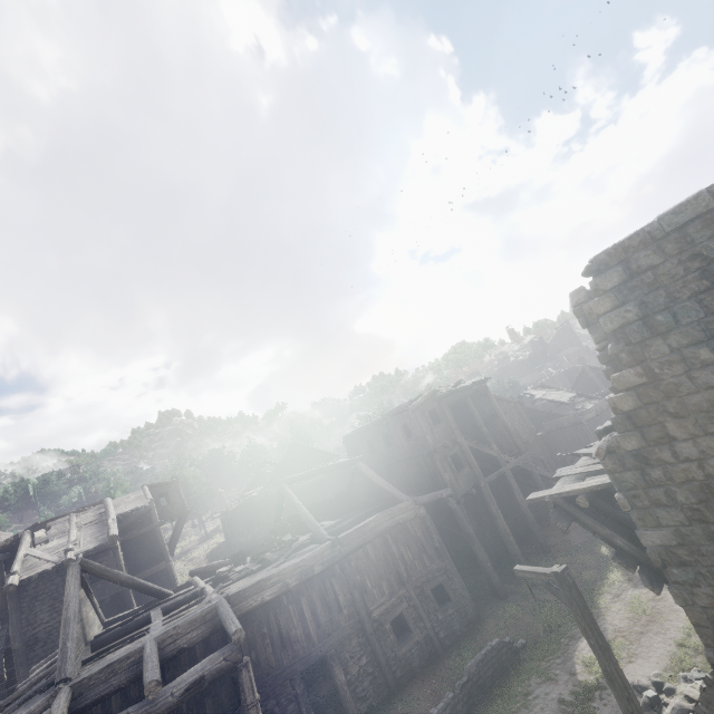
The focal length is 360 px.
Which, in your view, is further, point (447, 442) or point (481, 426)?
point (481, 426)

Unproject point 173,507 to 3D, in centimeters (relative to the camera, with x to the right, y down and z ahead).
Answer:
(-1478, 1208, 2875)

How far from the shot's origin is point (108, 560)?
22031mm

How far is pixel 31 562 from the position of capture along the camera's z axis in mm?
20828

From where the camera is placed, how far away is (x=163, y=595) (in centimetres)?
1706

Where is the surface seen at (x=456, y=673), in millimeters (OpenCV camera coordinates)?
(3798, 12029, 13578)

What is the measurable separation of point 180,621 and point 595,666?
536 inches

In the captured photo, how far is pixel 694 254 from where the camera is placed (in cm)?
661

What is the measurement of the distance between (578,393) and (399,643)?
26601mm

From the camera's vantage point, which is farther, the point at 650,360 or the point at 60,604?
the point at 60,604

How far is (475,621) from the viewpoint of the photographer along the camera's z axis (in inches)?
645

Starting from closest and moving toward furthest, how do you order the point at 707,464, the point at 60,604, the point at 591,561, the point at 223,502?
the point at 707,464 → the point at 591,561 → the point at 60,604 → the point at 223,502

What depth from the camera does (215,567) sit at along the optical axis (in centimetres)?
1969

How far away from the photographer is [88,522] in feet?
79.6

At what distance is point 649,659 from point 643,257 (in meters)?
12.1

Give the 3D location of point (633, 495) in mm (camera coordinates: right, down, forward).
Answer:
(6178, 3108, 7988)

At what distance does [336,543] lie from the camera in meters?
15.5

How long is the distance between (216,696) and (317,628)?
146 inches

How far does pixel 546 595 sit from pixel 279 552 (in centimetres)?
1256

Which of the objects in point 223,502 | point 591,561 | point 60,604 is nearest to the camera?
point 591,561

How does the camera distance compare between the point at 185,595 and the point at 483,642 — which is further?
the point at 185,595

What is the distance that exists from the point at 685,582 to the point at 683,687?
15.4ft

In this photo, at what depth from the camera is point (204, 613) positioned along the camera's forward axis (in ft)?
40.7
